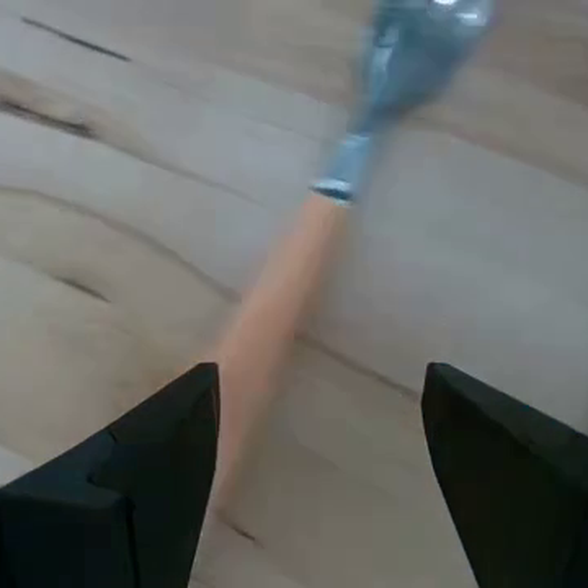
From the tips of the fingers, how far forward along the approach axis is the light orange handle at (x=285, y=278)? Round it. Approximately 3 centimeters.
